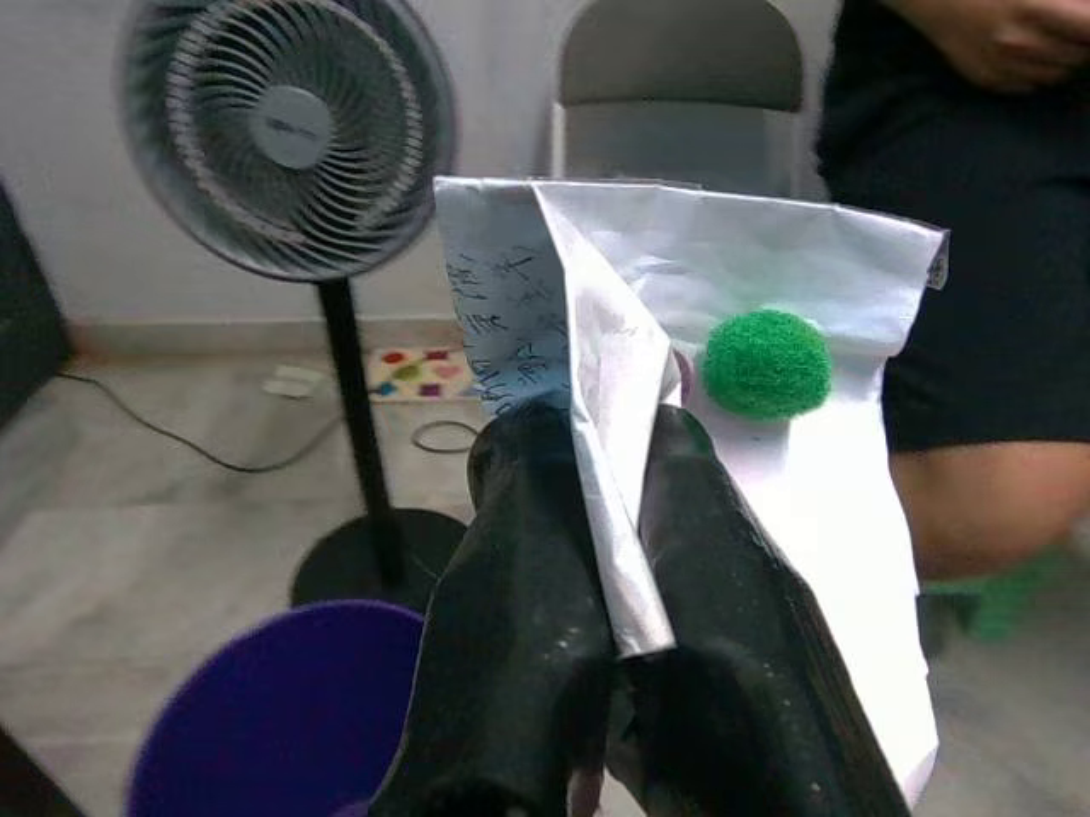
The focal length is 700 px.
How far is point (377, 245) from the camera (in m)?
0.61
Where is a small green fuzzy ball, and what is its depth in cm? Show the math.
Location: (768, 363)
Opposite edges: (697, 365), (830, 365)
Size in the image = 830 - 697 = 133 px
True size: about 2.0 cm
Distance from the camera = focal length * true size / size in the image = 700 * 2.0 / 133 = 10.5 cm
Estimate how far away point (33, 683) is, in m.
0.88
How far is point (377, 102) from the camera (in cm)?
56.7
